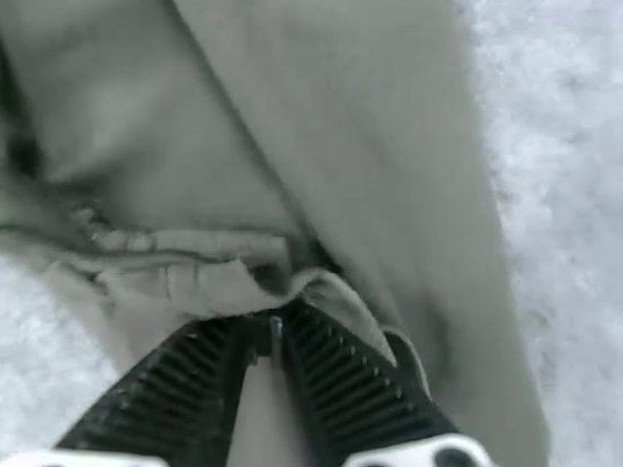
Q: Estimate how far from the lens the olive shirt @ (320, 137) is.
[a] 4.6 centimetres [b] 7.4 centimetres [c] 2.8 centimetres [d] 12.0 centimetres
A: d
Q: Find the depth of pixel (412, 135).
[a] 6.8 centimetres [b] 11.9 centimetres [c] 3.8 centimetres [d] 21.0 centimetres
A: b
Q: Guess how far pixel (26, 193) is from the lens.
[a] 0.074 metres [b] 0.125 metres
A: b
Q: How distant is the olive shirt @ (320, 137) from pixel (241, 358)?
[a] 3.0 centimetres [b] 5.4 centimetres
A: b
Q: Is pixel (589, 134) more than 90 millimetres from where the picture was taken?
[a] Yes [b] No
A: a
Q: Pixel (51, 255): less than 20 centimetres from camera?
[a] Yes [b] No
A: a
